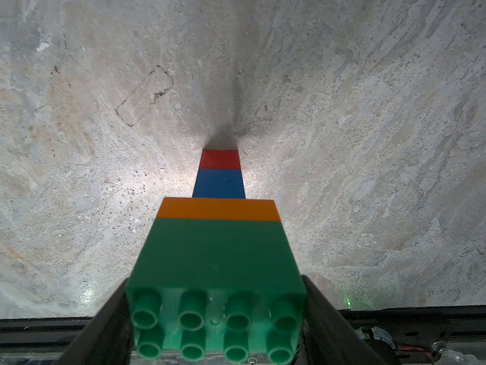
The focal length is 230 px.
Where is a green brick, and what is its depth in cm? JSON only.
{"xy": [218, 258], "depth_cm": 8.7}
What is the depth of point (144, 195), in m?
0.222
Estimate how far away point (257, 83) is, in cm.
18.3
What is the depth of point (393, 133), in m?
0.195
